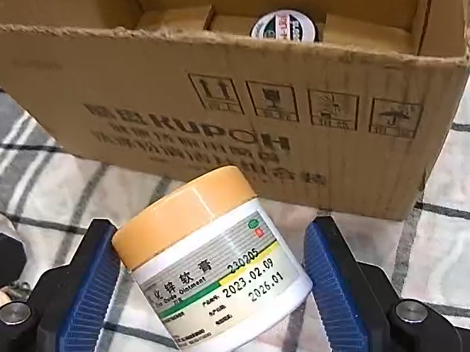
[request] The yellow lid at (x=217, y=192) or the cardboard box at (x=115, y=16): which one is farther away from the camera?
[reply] The cardboard box
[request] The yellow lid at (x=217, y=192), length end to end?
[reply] 0.036 metres
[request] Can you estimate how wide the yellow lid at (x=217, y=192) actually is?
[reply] 0.010 metres
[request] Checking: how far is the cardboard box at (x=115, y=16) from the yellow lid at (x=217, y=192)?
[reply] 0.260 metres
